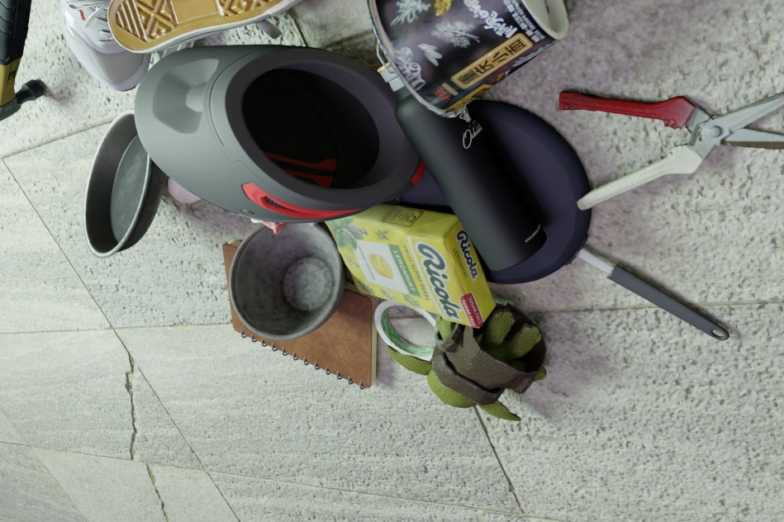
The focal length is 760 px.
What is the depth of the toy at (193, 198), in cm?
85.9
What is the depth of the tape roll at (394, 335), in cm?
90.6
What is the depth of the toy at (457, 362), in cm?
83.1
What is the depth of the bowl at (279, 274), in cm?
89.8
